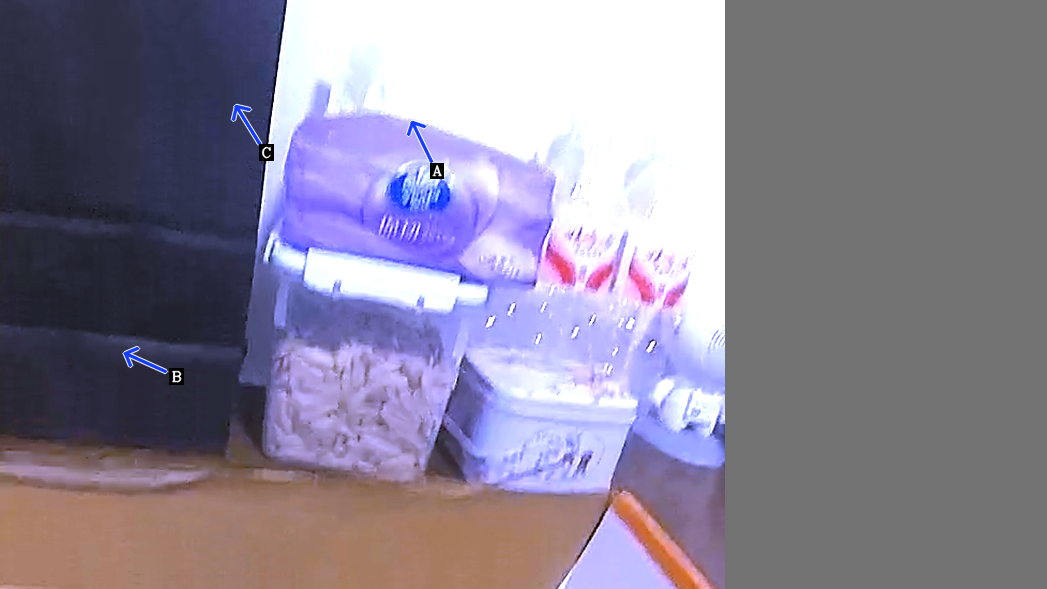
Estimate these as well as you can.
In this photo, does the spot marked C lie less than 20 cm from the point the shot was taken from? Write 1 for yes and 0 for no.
0
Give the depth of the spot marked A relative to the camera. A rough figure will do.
42 cm
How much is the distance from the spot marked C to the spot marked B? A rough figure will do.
14 cm
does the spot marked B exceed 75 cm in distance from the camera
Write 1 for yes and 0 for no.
0
